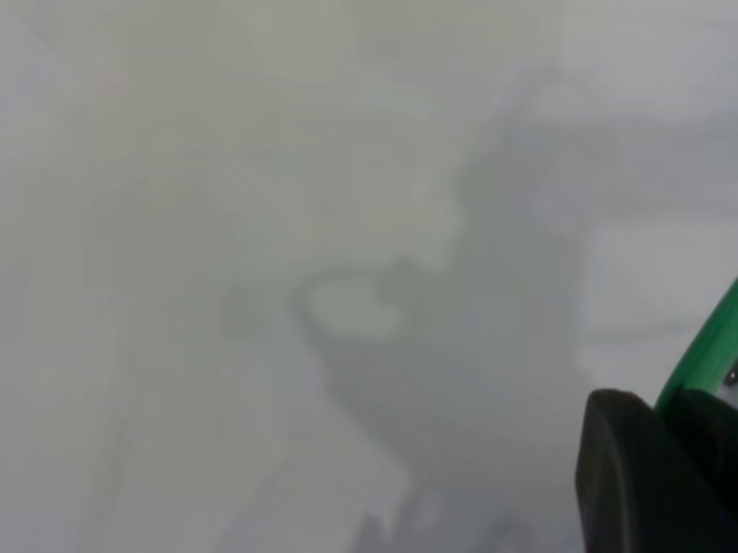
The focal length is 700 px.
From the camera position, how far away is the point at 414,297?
343 mm

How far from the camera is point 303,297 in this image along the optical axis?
0.34 m

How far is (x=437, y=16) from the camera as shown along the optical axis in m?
0.41

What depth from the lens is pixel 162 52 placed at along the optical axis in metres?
0.38

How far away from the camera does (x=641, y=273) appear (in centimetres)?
35.8

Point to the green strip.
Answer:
(706, 351)

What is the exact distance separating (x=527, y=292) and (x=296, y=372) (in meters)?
0.12

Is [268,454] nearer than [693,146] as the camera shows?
Yes

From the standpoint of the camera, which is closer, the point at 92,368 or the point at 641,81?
the point at 92,368

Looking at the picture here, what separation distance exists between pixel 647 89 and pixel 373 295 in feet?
0.68

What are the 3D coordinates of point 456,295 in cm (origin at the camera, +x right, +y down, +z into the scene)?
(3.9, 0.5, 34.6)

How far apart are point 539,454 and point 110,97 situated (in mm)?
276

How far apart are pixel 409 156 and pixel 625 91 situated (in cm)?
13.5

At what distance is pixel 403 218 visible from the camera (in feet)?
1.18

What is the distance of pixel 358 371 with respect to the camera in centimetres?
32.6

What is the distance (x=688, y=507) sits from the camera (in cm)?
8.7

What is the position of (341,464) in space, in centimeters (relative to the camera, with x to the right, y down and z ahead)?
(-1.5, 7.9, 30.8)
